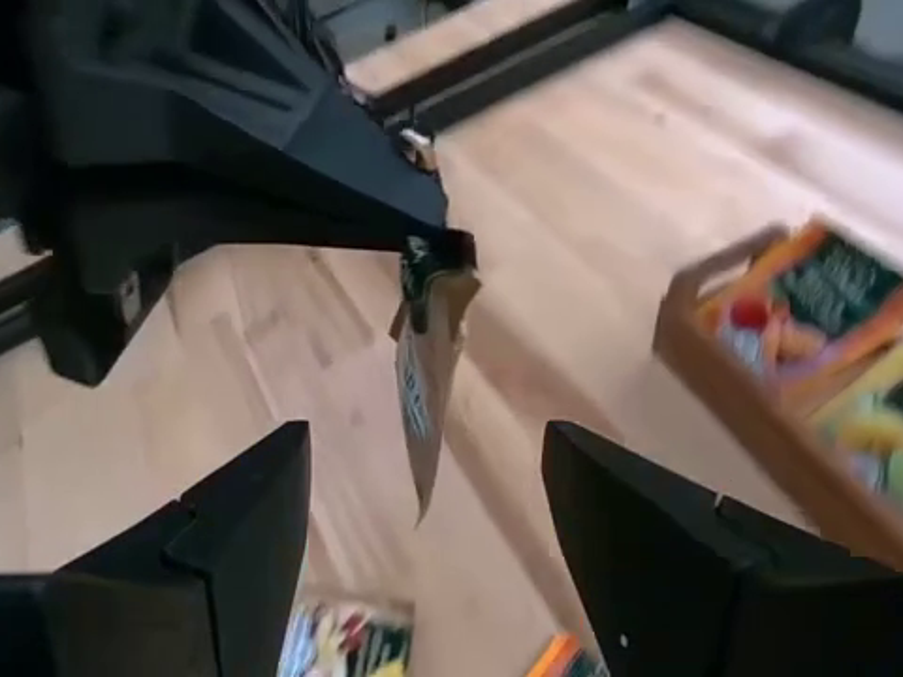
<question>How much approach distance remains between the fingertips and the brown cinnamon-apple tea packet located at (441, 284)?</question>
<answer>2.2 cm</answer>
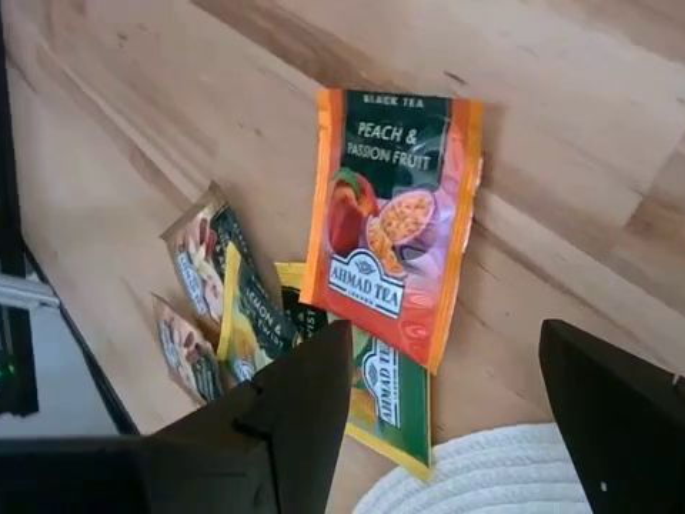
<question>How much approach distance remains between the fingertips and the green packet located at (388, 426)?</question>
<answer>3.3 cm</answer>
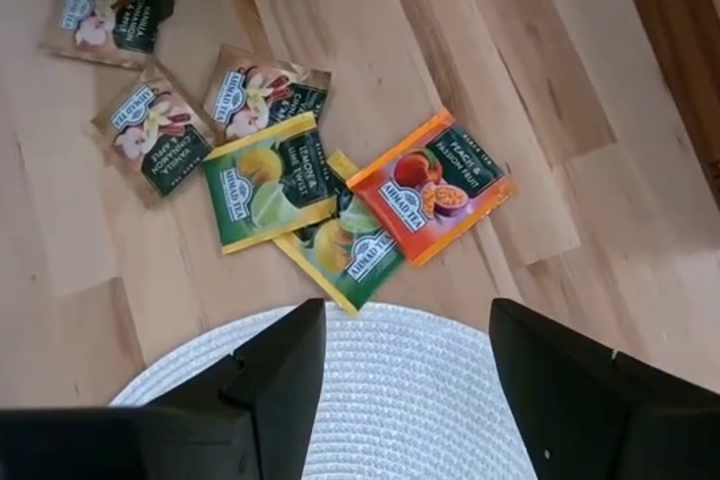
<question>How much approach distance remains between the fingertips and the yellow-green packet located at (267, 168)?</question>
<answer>15.9 cm</answer>
